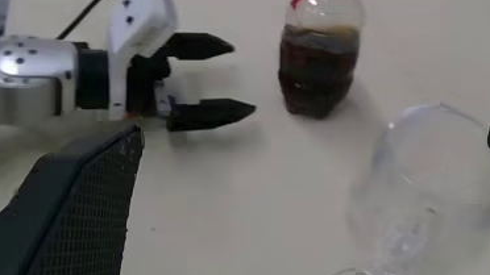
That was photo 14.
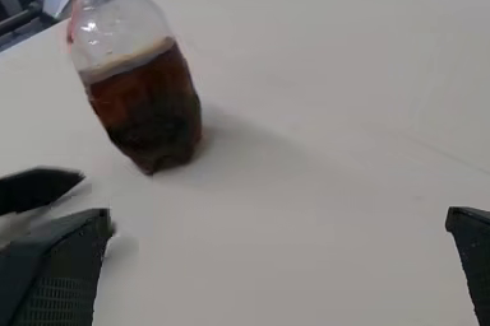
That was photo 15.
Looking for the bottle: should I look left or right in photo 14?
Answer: right
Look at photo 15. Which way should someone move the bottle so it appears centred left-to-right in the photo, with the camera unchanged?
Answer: right
